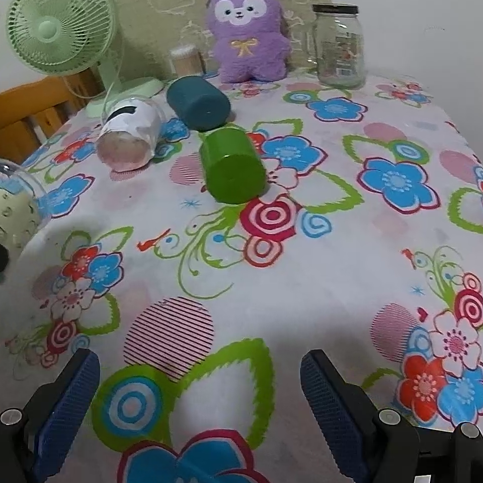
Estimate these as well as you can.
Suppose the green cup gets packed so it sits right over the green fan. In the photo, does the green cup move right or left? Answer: left
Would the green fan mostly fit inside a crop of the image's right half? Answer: no
